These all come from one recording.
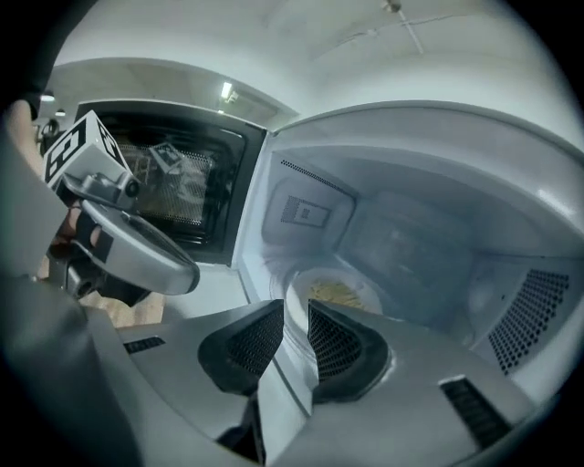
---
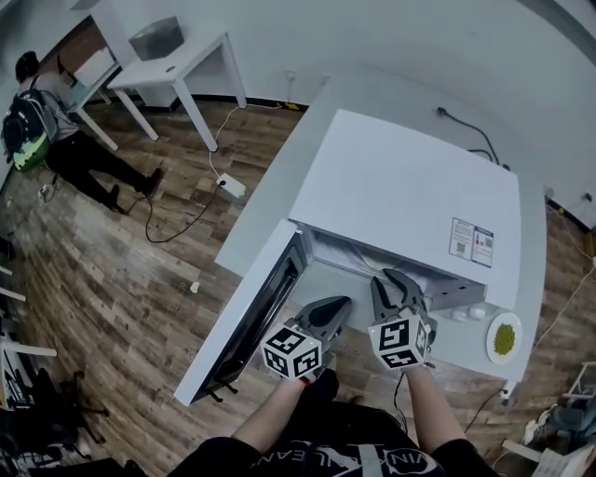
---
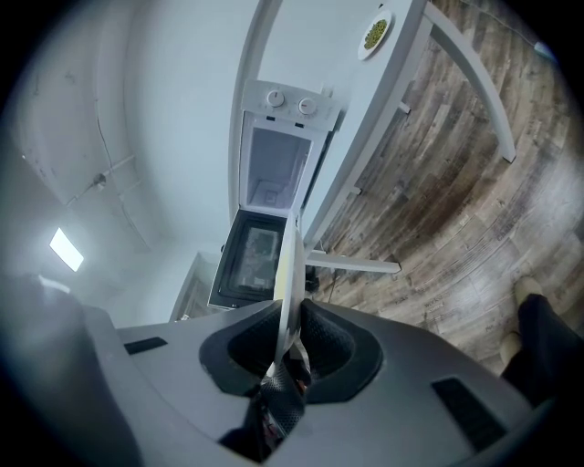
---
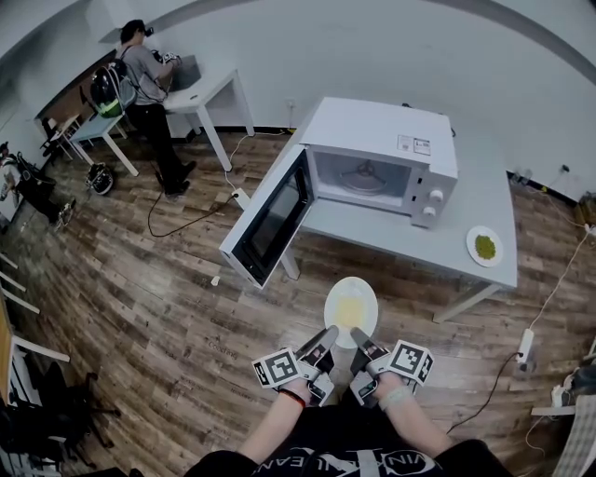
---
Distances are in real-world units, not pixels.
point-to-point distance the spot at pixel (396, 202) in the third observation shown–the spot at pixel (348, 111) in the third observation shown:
91 centimetres
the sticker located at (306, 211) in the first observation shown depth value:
29 centimetres
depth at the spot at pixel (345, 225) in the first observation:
36 centimetres
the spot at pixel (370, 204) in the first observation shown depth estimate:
31 centimetres
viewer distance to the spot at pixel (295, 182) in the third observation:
49 centimetres
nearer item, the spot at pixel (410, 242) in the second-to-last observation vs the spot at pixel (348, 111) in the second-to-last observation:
the spot at pixel (348, 111) in the second-to-last observation
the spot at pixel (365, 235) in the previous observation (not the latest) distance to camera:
122 centimetres
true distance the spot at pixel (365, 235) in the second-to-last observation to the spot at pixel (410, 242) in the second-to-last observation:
49 centimetres
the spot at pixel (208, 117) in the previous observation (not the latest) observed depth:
104 centimetres
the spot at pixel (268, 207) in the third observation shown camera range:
55 centimetres
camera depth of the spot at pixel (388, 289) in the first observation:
26 centimetres
